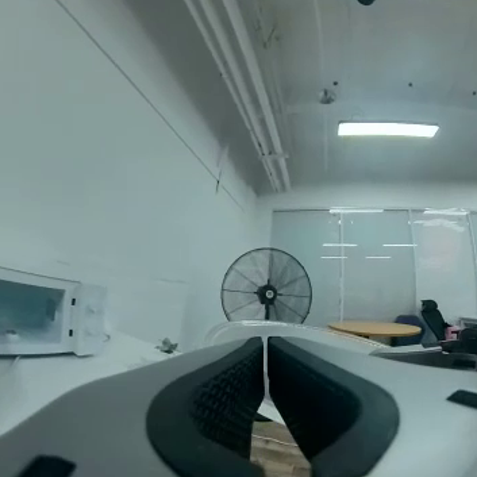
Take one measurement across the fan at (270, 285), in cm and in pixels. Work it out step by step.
Real size ≈ 70.1 cm
Edges: (222, 284), (310, 286)
Size in pixels = √((310 - 222)² + (286 - 284)²) = 88 px
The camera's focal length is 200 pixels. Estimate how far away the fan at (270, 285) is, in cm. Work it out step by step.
Depth = focal length · real size / size in pixels = 200 · 70.1 / 88 = 159.3 cm
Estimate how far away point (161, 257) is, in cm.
124.9
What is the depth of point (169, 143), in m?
1.28
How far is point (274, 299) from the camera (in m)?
1.62
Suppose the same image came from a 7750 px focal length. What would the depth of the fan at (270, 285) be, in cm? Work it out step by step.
Depth = focal length · real size / size in pixels = 7750 · 70.1 / 88 = 6173.6 cm
